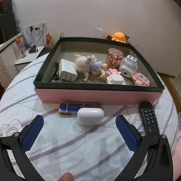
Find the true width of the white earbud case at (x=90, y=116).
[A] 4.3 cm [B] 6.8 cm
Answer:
A
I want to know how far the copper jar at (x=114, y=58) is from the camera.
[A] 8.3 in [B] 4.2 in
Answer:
A
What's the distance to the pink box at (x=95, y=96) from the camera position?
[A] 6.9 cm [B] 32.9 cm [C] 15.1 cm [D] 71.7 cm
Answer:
C
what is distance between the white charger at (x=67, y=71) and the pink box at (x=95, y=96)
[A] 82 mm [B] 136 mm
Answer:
A
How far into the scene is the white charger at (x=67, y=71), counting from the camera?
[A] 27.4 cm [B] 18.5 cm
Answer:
B
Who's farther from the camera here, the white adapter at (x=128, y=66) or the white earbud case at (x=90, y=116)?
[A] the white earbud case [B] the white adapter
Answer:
B
